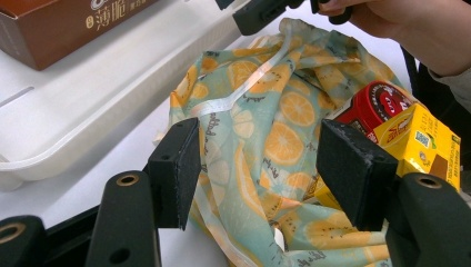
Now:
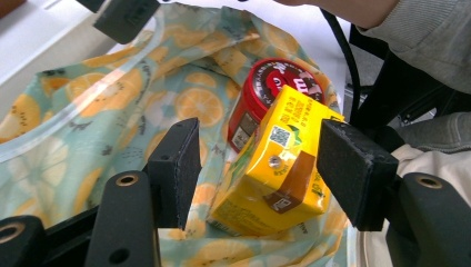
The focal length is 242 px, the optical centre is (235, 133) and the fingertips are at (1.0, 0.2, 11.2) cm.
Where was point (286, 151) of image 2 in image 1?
[427, 151]
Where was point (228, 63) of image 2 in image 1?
[326, 78]
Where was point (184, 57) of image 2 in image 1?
[301, 63]
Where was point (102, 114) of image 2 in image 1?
[271, 93]
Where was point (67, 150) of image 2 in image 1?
[250, 113]
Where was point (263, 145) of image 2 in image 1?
[412, 142]
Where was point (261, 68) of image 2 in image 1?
[375, 87]
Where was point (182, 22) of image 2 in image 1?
[302, 36]
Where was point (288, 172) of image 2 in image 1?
[430, 167]
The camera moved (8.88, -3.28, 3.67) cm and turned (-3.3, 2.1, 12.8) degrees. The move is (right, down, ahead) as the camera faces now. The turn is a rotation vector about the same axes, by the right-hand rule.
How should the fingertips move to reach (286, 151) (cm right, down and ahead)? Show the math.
In image 1: (427, 151)
Lens distortion: small
Corrected for the turn = (427, 151) rotated by (3.3, -2.1, -12.8) degrees = (411, 96)
Disparity in x = 411 - 286 = 125 px
Pixels from centre = 411 - 235 = 176 px
Depth = (focal length * move right - pixels from centre * move ahead) / disparity = (242 * 8.88 - 176 * 3.67) / 125 = (2148.96 - 645.92) / 125 = 1503.04 / 125 = 12.0 cm
Right of the camera = (x - centre x) * depth / focal length = (286 - 235) * 12.0 / 242 = 2.5 cm
Down from the camera = (y - centre y) * depth / focal length = (151 - 133) * 12.0 / 242 = 0.9 cm
Offset = (right, down, depth) - fingertips = (2.5, 0.9, 12.0) - (1.0, 0.2, 11.2) = (1.5, 0.7, 0.8) cm
Would the fingertips close on that exact spot? maybe
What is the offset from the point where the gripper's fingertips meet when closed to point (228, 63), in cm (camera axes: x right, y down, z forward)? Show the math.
In image 1: (326, 78)
Lens distortion: small
Corrected for the turn = (326, 78) rotated by (3.3, -2.1, -12.8) degrees = (302, 46)
Disparity in x = 302 - 228 = 74 px
Pixels from centre = 302 - 235 = 67 px
Depth = (focal length * move right - pixels from centre * move ahead) / disparity = (242 * 8.88 - 67 * 3.67) / 74 = (2148.96 - 245.89) / 74 = 1903.07 / 74 = 25.7 cm
Right of the camera = (x - centre x) * depth / focal length = (228 - 235) * 25.7 / 242 = -0.7 cm
Down from the camera = (y - centre y) * depth / focal length = (63 - 133) * 25.7 / 242 = -7.4 cm
Offset = (right, down, depth) - fingertips = (-0.7, -7.4, 25.7) - (1.0, 0.2, 11.2) = (-1.7, -7.6, 14.5) cm
Would the fingertips close on that exact spot? no
